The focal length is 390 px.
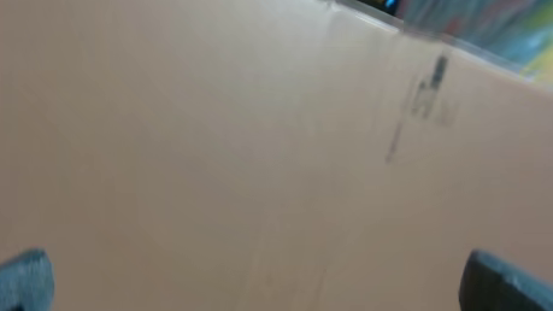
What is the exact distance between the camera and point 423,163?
2.469 feet

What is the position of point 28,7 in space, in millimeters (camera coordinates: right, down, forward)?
(-392, -233, 578)

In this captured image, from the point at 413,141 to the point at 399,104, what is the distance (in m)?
0.075

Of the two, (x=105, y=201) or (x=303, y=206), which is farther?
(x=303, y=206)

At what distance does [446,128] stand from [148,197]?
0.557m

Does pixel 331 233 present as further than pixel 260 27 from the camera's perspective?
Yes

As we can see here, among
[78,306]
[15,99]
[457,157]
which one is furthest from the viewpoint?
[457,157]

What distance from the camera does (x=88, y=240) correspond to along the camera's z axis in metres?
0.630

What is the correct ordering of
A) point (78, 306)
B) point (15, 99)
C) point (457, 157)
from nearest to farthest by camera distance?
1. point (15, 99)
2. point (78, 306)
3. point (457, 157)

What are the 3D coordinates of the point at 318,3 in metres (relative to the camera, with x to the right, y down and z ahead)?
(0.073, -0.267, 0.677)

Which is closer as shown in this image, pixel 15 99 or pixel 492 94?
pixel 15 99

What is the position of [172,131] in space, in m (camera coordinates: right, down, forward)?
(-0.174, -0.040, 0.645)

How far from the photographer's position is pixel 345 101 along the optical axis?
0.706 meters

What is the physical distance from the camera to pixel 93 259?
0.635m

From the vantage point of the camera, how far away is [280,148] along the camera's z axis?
0.688m

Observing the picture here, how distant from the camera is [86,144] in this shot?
61.5 centimetres

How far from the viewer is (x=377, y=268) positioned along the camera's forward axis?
752 millimetres

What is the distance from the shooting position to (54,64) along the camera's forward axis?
0.594 metres

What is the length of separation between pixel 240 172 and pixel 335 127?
18.8cm

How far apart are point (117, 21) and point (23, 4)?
0.146 metres

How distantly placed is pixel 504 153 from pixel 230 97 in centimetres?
54.6

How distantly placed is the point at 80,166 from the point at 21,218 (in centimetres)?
12.4

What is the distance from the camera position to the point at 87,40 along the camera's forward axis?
60.1 cm
